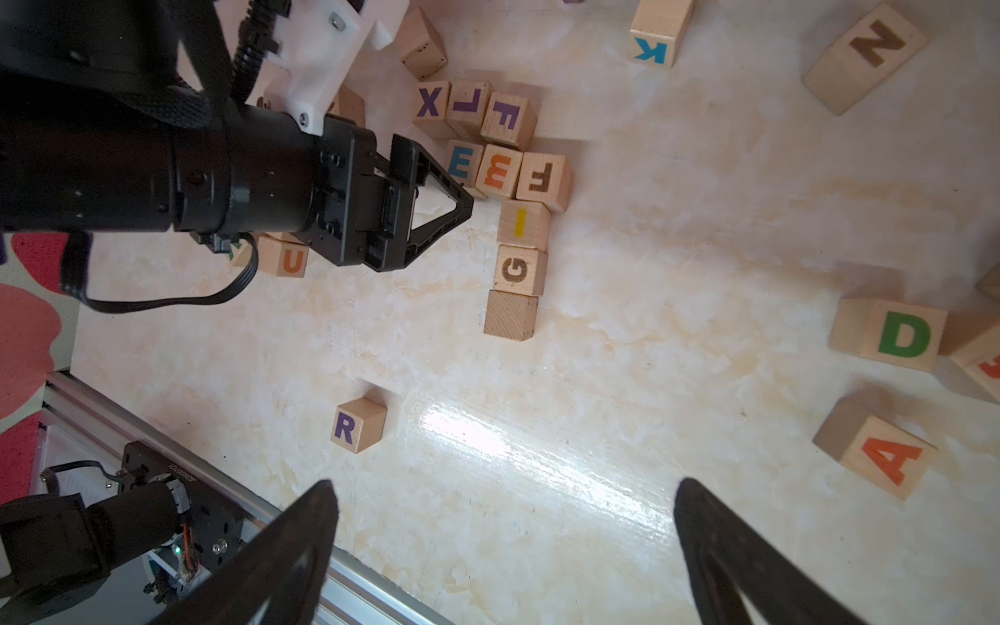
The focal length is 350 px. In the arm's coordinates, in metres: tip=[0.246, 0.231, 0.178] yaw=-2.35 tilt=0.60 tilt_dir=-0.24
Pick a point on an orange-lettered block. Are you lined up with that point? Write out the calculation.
Orange-lettered block: at (501, 161)
Going straight down, the gripper lands at: (579, 390)
Offset right in the picture: about -0.047 m
Offset up in the picture: about 0.149 m
Picture right, in the arm's axes = (cos(yaw), sin(yaw)) = (cos(-2.35), sin(-2.35)) = (-0.703, -0.711)
Picture up, in the arm's axes = (-sin(yaw), cos(yaw)) = (0.711, -0.703)
Move = offset right * picture right + offset up * picture up = -0.047 * (-0.703, -0.711) + 0.149 * (0.711, -0.703) = (0.139, -0.071) m
New position = tip + move = (0.246, 0.231) + (0.139, -0.071) = (0.385, 0.160) m
Length of the move = sqrt(0.139^2 + (-0.071)^2) = 0.156 m
Lined up (within 0.02 m)? 0.156 >= 0.02, so no
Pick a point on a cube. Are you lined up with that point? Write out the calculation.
Cube: at (883, 330)
Going straight down, the gripper lands at: (579, 390)
Offset right in the picture: about 0.154 m
Offset up in the picture: about 0.043 m
Picture right, in the arm's axes = (cos(yaw), sin(yaw)) = (cos(-2.35), sin(-2.35)) = (-0.703, -0.711)
Picture up, in the arm's axes = (-sin(yaw), cos(yaw)) = (0.711, -0.703)
Move = offset right * picture right + offset up * picture up = 0.154 * (-0.703, -0.711) + 0.043 * (0.711, -0.703) = (-0.078, -0.140) m
New position = tip + move = (0.246, 0.231) + (-0.078, -0.140) = (0.168, 0.091) m
Length of the move = sqrt((-0.078)^2 + (-0.140)^2) = 0.160 m
Lined up (within 0.02 m)? 0.160 >= 0.02, so no
